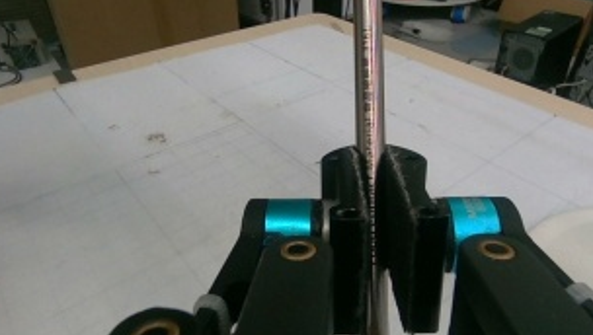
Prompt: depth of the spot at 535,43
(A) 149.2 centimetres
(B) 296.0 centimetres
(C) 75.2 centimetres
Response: (A)

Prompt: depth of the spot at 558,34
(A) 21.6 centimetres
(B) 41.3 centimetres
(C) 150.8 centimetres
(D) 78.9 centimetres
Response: (C)

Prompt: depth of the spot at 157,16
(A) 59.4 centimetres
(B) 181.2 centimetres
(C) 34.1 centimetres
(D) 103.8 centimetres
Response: (B)

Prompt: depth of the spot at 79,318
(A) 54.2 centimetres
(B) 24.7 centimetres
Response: (B)

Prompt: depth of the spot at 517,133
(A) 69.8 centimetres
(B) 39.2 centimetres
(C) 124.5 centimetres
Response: (B)

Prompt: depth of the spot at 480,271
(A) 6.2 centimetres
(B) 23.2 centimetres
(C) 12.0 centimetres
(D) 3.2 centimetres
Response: (A)

